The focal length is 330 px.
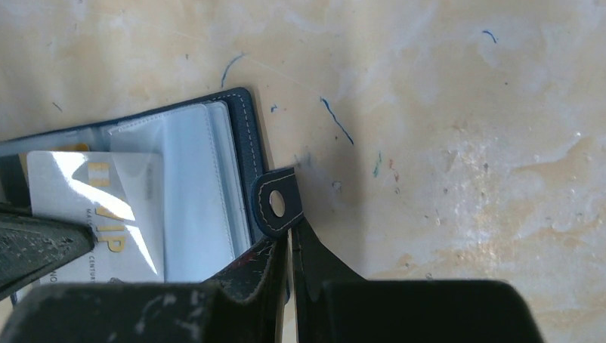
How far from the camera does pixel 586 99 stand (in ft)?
0.40

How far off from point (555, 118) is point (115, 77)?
0.649 feet

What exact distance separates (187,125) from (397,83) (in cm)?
9.4

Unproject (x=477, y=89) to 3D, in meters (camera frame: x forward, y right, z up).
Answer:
(0.129, 0.068, 0.032)

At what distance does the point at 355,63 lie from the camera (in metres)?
0.14

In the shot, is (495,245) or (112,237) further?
(112,237)

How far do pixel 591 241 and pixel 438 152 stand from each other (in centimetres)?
6.7

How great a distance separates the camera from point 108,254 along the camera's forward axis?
15.5 cm

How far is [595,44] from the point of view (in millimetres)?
118

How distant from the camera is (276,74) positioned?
146 millimetres

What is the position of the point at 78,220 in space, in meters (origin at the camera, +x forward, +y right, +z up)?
(0.150, -0.105, -0.023)

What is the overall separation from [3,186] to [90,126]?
0.05 m

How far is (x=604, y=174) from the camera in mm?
122

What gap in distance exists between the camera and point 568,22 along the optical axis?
4.69 inches

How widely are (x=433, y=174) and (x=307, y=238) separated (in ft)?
0.20

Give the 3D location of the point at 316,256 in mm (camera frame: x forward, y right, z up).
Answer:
(95, 4, -25)

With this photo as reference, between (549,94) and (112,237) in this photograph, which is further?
(112,237)

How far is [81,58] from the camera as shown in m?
0.17

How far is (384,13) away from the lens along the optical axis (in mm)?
133

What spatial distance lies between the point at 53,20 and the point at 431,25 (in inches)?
7.38
